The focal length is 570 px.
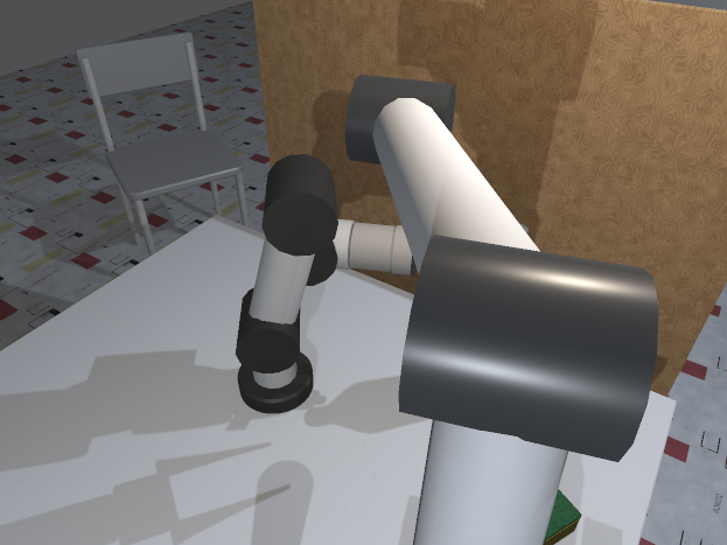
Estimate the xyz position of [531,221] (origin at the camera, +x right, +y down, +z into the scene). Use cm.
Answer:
(34.2, -10.4, 115.7)

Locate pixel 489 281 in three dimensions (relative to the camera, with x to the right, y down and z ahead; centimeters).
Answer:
(4.8, 0.4, 21.9)

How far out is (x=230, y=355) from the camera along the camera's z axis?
100.5 cm

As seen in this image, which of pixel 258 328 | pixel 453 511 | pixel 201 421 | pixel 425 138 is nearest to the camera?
pixel 453 511

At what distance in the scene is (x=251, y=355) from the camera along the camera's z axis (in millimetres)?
831

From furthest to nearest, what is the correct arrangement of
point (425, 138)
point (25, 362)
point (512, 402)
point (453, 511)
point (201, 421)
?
point (25, 362), point (201, 421), point (425, 138), point (453, 511), point (512, 402)

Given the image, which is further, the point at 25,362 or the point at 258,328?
the point at 25,362

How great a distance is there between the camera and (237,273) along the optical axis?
46.80 inches

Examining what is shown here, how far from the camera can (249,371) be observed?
0.929m

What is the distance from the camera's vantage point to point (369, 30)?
113.3 centimetres

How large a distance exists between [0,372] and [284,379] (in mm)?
502

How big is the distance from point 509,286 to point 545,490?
9.6 cm

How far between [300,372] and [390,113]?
55.4cm

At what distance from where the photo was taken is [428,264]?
226 millimetres

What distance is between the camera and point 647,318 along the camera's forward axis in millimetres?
205

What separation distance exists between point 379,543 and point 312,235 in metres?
0.413

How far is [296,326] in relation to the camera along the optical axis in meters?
0.850

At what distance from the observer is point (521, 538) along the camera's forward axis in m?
0.251

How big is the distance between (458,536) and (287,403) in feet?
2.176

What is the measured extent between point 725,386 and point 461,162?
199.1 cm

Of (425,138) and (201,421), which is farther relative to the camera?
(201,421)

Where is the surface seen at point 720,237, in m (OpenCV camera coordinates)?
(0.610, -0.060, 0.973)

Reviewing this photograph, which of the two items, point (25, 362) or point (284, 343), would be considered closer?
point (284, 343)
